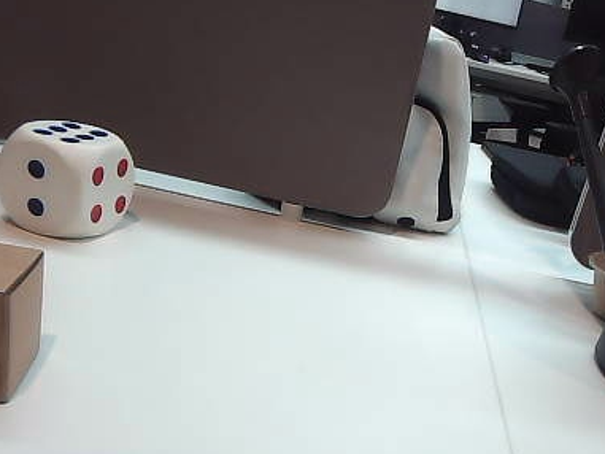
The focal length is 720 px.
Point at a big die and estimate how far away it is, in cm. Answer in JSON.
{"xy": [65, 172], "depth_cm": 58.2}
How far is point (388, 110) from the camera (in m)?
0.725
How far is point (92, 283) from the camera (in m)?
0.548
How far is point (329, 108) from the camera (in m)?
0.726
